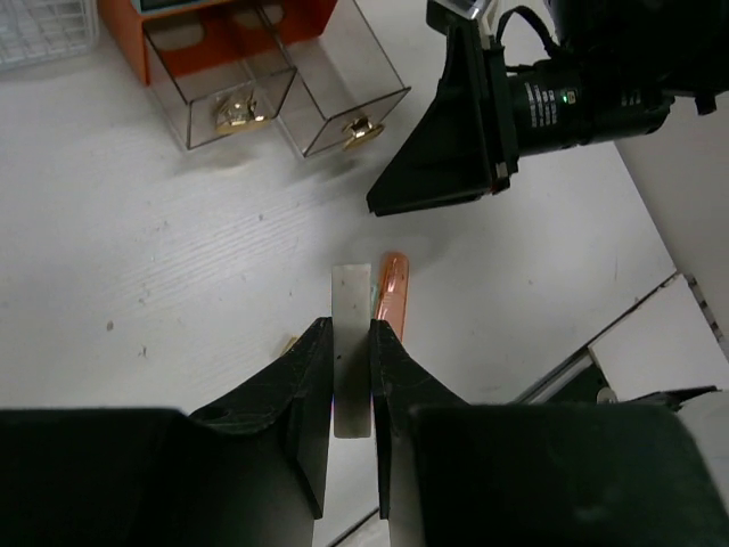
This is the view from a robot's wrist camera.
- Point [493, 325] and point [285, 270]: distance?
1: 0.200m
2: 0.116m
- 1
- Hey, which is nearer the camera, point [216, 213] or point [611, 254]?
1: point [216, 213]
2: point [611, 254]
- 1
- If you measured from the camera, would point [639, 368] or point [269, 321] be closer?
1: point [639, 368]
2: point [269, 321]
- 2
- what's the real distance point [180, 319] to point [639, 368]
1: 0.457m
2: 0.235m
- 1
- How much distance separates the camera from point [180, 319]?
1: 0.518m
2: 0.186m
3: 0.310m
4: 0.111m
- 3
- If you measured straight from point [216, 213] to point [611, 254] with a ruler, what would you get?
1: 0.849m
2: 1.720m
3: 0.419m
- 3
